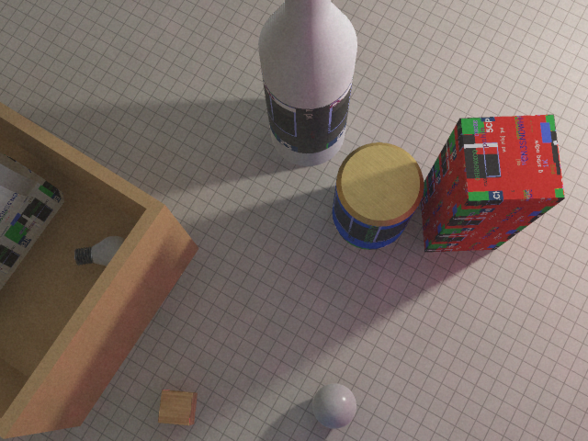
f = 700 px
- Depth ordering question: the box @ [491, 182] in front of the bulb @ [98, 252] relative to the camera?
- yes
- What is the true 3D distance from the block @ [177, 407] to the box @ [491, 182] in millimetres? Tell me briefly.
- Straight-line distance, the block @ [177, 407] to the box @ [491, 182]: 338 mm.
- I want to know how far the block @ [177, 407] is from the camera. [millimetres] Use a full sentence.
- Judging by eye, the block @ [177, 407] is 628 mm from the camera.
- What's the camera depth reading for the can @ [376, 195] in millimetres? Use a full sentence.
- The scene depth at the can @ [376, 195] is 586 mm.
- which is nearer, the point at [344, 120] or the point at [293, 53]
Use a full sentence.
- Measured from the camera, the closer of the point at [344, 120] and the point at [293, 53] is the point at [293, 53].
- Give me the range from the camera to the point at [337, 160]. [millimetres] Use a full sentence.
- The estimated depth of the point at [337, 160] from the camera is 709 mm.
